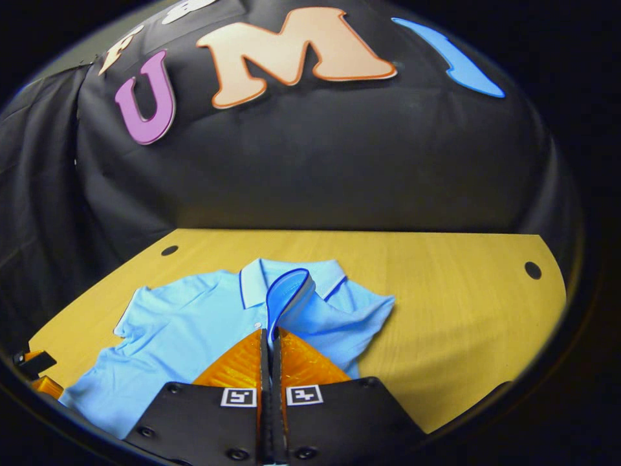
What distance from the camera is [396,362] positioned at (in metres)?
0.16

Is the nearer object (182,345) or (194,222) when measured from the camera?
(182,345)

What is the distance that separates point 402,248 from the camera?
359mm

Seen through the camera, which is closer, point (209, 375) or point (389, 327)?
point (209, 375)

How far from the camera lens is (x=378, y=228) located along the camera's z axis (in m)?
0.43

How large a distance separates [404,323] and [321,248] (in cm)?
23.0

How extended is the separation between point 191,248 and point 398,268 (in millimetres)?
464

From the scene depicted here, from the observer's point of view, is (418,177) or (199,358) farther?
(418,177)

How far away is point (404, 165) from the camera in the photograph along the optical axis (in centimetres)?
34.3

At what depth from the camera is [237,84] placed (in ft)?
0.95

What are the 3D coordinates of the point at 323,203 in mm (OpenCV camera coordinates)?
(27, -69, 426)

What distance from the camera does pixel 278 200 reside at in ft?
1.44

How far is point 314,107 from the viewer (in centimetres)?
31.1

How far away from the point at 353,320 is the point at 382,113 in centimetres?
36.7

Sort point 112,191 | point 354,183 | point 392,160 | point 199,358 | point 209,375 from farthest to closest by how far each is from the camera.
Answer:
point 112,191 > point 354,183 > point 392,160 > point 199,358 > point 209,375

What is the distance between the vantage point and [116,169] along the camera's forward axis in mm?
430

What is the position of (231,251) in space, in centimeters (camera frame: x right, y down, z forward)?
(-17.1, 4.6, 42.8)

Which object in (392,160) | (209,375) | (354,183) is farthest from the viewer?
(354,183)

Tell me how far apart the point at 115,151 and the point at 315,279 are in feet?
2.43

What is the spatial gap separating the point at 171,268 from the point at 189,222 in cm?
20.0

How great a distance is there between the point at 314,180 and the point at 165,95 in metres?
0.44

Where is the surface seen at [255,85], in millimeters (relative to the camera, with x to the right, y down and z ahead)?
(-85, -326, 291)

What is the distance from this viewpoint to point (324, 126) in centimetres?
33.1
